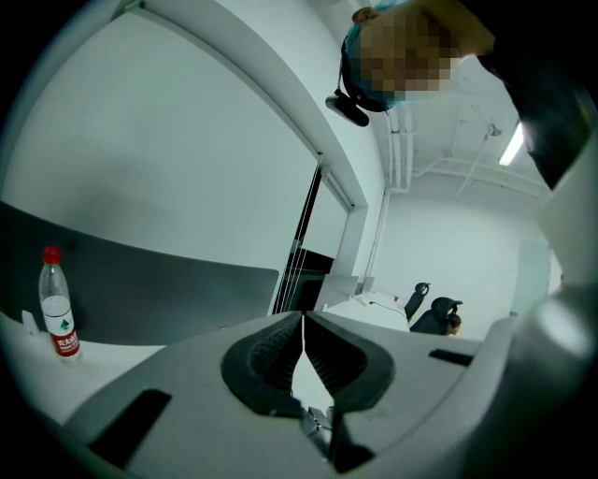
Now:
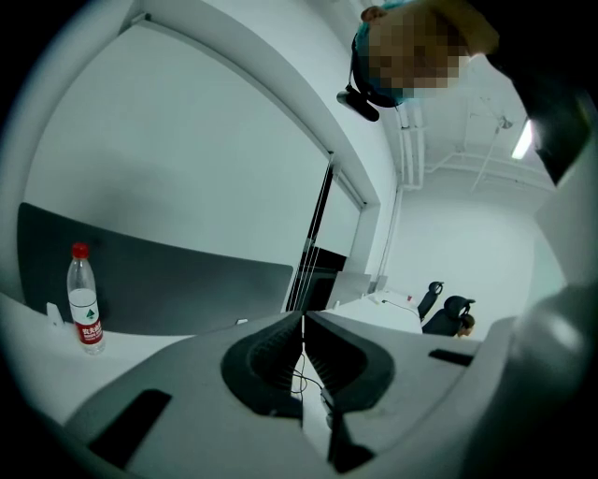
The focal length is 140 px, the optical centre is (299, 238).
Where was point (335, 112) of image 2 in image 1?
[327, 114]
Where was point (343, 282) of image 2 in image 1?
[330, 284]
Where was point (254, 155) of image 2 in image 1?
[241, 154]
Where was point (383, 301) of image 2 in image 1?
[370, 303]
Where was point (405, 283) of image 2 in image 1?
[391, 284]
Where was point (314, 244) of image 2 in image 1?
[301, 246]
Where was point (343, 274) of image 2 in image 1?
[330, 276]
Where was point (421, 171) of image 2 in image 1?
[409, 175]
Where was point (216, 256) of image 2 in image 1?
[198, 261]
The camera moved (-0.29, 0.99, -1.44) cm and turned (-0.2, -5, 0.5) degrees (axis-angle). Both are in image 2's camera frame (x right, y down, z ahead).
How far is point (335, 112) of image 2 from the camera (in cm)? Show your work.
In image 1: (327, 114)
Lens distortion: too large to triangulate
Depth by eye: about 58.8 cm
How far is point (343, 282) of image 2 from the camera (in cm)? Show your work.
In image 1: (330, 284)
Lens distortion: small
Without the rotation = (330, 284) rotated by (0.2, 5, -0.5) degrees = (343, 284)
Shift in y = 284 - 282 = 2 px, too small to triangulate
Depth by eye: about 83.7 cm
